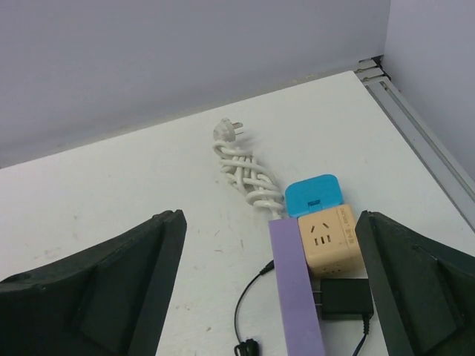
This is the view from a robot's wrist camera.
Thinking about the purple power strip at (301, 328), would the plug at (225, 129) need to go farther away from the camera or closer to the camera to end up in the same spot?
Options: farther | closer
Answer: closer
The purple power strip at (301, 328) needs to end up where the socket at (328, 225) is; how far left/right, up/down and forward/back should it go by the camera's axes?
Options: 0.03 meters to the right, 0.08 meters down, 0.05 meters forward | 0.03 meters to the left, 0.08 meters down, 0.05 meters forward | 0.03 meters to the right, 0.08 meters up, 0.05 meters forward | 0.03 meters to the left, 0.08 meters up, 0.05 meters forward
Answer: 0.03 meters to the right, 0.08 meters up, 0.05 meters forward
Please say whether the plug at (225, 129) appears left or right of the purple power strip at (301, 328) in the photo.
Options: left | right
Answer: left
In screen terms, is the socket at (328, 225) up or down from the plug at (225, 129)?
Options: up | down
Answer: down
